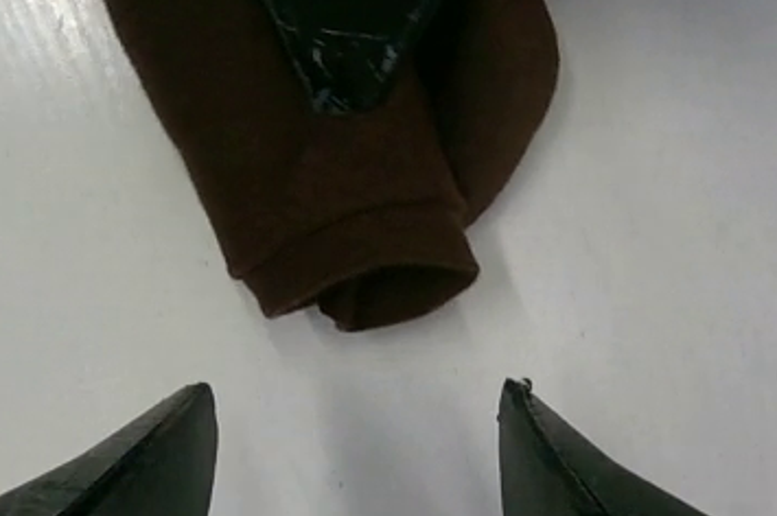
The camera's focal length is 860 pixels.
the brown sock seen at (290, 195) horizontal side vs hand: Left.
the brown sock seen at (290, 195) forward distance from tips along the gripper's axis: 3.8 centimetres.
